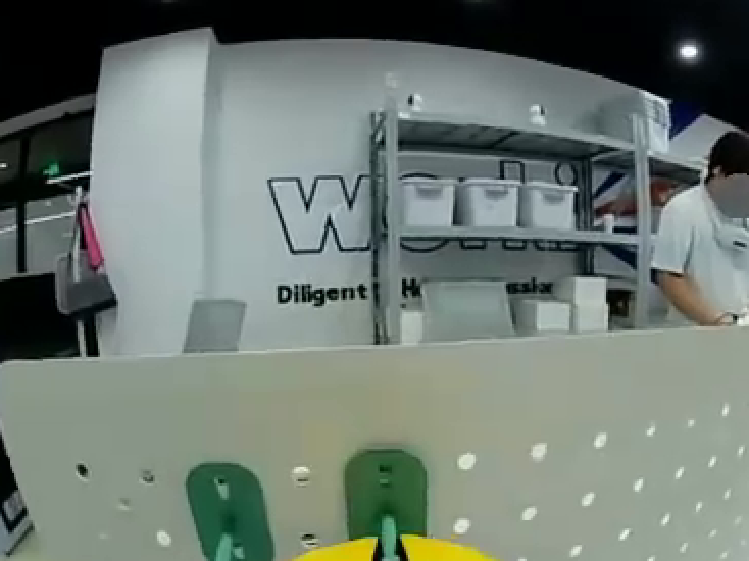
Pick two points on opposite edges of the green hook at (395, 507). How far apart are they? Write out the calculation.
Actual size: about 2.4 cm
Edge pixels: (347, 507), (425, 507)
Size in pixels = 425 - 347 = 78 px
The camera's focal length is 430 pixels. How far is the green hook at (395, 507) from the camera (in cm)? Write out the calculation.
Depth = focal length * actual size / size in pixels = 430 * 2.4 / 78 = 13.2 cm
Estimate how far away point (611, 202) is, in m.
2.643
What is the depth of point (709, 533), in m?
0.166
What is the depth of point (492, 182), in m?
1.978
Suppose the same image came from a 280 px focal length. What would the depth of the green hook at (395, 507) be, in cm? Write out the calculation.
Depth = focal length * actual size / size in pixels = 280 * 2.4 / 78 = 8.6 cm
